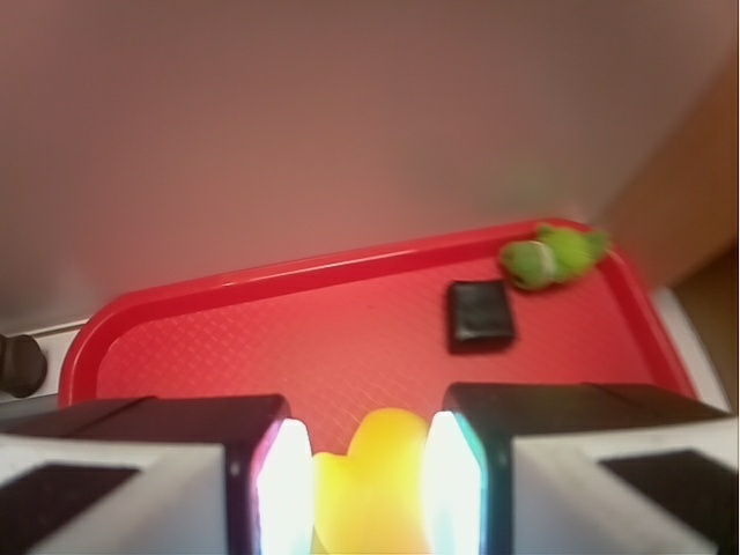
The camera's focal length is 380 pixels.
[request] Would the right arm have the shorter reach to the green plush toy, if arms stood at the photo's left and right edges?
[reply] yes
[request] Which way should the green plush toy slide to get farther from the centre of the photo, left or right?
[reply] right
